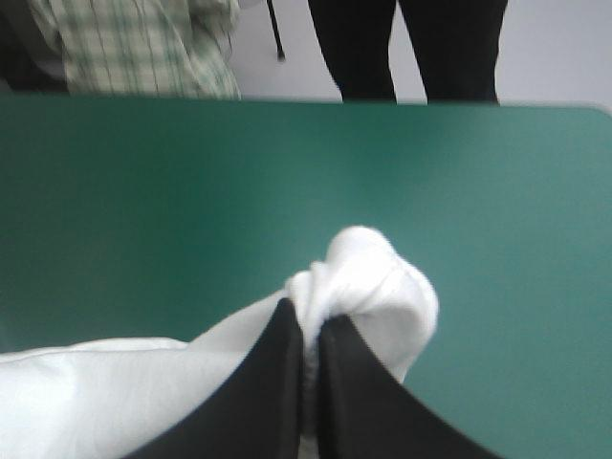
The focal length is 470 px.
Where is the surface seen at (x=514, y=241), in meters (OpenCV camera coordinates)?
(0.207, 0.034, 0.469)

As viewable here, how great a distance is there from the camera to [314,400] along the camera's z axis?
10.5 cm

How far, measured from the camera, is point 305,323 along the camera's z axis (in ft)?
0.34

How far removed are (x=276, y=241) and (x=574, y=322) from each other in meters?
0.29

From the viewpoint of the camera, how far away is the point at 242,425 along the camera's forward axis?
0.219 ft

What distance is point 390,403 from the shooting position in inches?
2.93

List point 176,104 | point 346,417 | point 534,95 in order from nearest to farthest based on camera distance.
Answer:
1. point 346,417
2. point 176,104
3. point 534,95

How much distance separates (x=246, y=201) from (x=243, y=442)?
17.99 inches

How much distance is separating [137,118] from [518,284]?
46.3 cm

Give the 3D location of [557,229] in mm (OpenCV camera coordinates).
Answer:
(249, 22, 470)

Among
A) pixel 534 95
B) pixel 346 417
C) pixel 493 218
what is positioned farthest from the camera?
pixel 534 95

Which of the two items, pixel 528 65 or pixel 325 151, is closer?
pixel 325 151

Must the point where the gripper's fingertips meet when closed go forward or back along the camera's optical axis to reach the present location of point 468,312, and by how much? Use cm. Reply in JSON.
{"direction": "forward", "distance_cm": 31.6}

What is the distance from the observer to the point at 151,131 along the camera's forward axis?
567 millimetres

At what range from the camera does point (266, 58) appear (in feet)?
5.65

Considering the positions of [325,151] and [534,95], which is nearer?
[325,151]

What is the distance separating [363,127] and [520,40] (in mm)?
1321

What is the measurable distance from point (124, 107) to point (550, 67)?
1429 mm

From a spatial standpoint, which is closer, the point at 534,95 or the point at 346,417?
the point at 346,417

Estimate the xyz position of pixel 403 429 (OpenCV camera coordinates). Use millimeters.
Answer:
(14, 31, 66)

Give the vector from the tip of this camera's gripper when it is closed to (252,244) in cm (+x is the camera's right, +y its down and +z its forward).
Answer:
(-5.5, 0.6, 36.8)

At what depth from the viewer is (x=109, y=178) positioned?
541 millimetres

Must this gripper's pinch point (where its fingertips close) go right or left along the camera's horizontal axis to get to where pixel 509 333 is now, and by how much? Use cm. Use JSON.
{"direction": "right", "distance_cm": 18.2}

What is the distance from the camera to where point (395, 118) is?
0.55 meters

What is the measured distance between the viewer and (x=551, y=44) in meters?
1.58

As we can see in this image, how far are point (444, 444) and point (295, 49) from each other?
1.78m

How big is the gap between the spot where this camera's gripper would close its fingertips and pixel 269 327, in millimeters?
24
